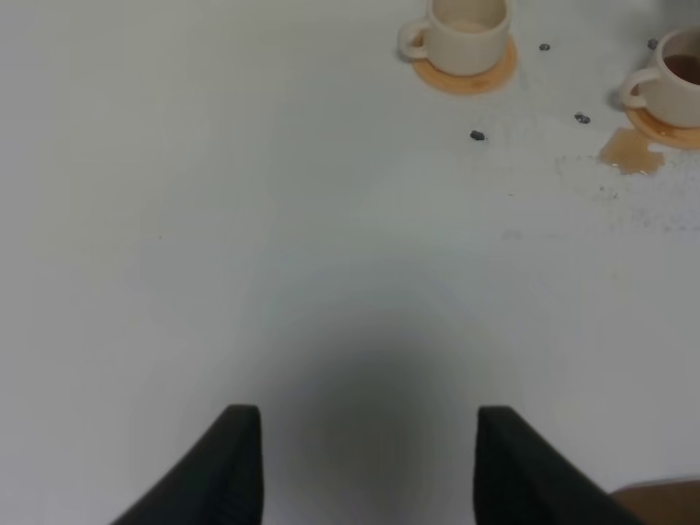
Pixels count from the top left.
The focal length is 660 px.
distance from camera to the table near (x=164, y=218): 16.0 inches
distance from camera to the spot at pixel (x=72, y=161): 16.8 inches
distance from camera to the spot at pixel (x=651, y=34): 19.0 inches
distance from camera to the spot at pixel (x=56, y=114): 17.6 inches
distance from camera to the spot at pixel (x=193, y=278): 15.1 inches
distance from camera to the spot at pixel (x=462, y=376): 13.9 inches
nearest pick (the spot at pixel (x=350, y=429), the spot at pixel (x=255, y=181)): The spot at pixel (x=350, y=429)
